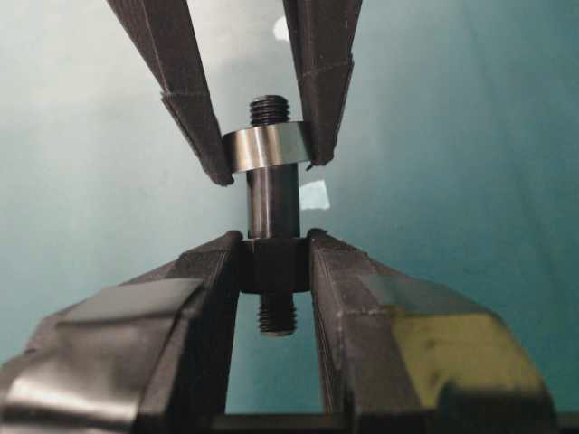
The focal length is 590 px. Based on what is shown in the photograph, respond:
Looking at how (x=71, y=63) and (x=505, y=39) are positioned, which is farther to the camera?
(x=71, y=63)

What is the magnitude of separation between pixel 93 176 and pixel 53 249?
1.39 inches

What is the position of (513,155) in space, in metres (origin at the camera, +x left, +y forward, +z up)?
(-0.088, 0.228, 0.027)

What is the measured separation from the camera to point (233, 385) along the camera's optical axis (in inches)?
8.30

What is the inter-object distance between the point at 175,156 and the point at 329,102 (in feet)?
0.43

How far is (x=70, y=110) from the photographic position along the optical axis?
0.27 m

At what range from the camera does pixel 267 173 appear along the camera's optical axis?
15.5 cm

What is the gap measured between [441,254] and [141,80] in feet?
0.51

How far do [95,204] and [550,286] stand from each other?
18.1 centimetres

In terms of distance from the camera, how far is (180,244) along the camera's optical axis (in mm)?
235

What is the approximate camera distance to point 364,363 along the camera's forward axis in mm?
68

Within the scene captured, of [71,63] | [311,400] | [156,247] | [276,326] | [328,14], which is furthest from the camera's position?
[71,63]

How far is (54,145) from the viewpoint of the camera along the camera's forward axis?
265 millimetres

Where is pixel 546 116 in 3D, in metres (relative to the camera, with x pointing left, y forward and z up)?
(-0.103, 0.232, 0.043)

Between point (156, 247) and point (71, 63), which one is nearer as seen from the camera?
point (156, 247)

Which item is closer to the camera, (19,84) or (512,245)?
(512,245)

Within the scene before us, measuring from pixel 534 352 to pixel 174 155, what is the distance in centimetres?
16.0

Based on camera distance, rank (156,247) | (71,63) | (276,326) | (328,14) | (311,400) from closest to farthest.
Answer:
(328,14)
(276,326)
(311,400)
(156,247)
(71,63)

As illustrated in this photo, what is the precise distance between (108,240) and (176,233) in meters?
0.03

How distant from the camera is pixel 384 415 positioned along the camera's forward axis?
6.1 centimetres

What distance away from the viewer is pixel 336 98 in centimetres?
13.1

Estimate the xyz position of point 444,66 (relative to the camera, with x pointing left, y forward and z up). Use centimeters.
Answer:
(-6.7, 24.9, 6.7)

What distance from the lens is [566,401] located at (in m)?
0.19
